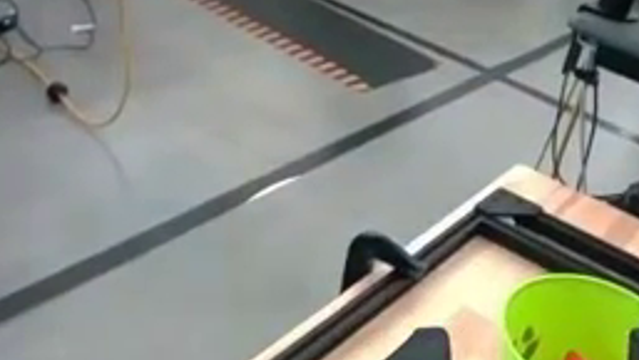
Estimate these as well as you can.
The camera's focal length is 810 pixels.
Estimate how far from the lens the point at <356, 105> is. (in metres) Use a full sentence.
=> The photo places the point at <356, 105> at a depth of 3.04 m.
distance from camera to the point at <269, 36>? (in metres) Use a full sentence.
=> Seen from the camera, the point at <269, 36> lies at a depth of 3.52 m.
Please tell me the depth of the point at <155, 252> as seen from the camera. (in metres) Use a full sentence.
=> The distance from the camera to the point at <155, 252> is 2.21 m.
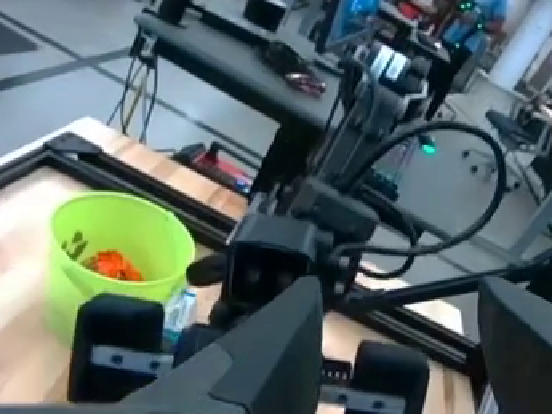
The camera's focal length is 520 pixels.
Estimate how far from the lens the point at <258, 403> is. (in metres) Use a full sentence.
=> The photo places the point at <258, 403> at a depth of 0.06 m.
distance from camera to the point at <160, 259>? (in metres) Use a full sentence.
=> Seen from the camera, the point at <160, 259> lies at a depth of 0.63 m.
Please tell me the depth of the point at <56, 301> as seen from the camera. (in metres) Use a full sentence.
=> The distance from the camera to the point at <56, 301> is 0.55 m.
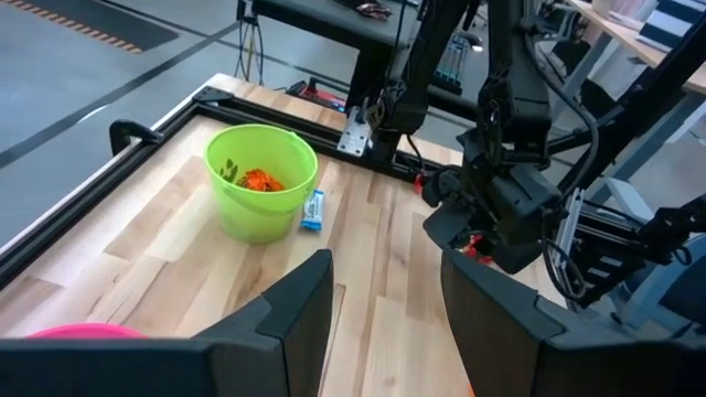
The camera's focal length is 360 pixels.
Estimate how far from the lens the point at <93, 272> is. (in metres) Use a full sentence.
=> The photo places the point at <93, 272> at a depth of 0.42 m.
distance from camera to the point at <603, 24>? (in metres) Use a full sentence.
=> Seen from the camera, the point at <603, 24> lies at a depth of 2.31 m.
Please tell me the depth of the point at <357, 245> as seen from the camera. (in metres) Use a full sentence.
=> The distance from the camera to the point at <357, 245> is 0.56 m.
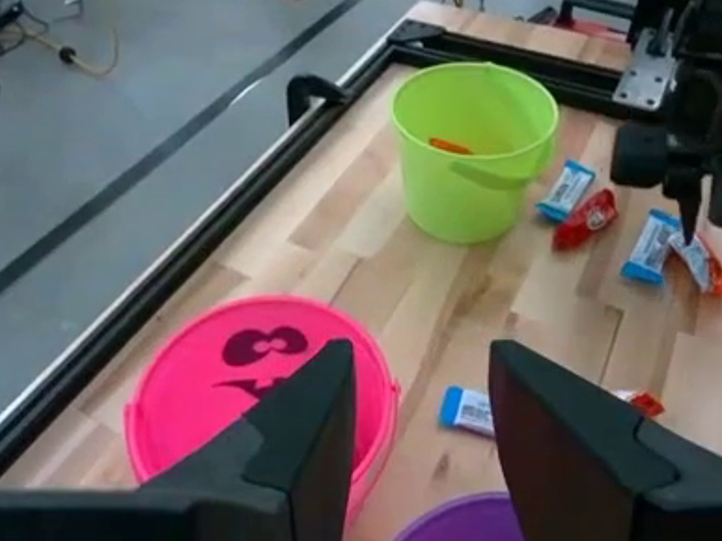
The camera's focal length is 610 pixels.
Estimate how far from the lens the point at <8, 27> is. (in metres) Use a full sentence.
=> The photo places the point at <8, 27> at a depth of 2.74 m.
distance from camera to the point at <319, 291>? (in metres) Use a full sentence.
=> Seen from the camera, the point at <319, 291> lies at a depth of 0.54 m.
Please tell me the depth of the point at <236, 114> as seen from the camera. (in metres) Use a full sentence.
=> The distance from the camera to the point at <236, 114> is 2.21 m.
